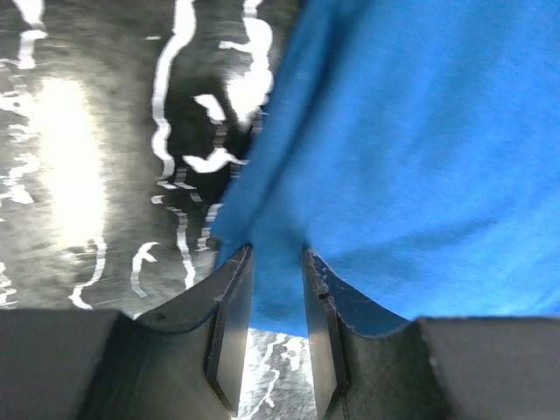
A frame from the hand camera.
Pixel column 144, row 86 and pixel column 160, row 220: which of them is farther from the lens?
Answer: Pixel column 160, row 220.
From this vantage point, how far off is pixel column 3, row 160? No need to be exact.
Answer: 4 inches.
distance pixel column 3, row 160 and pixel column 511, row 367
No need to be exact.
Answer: 6 inches.
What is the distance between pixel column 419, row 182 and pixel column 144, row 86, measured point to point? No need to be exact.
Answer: 4 inches.
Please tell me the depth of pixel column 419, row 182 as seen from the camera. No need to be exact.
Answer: 6 inches.
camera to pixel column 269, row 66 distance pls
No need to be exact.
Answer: 5 inches.
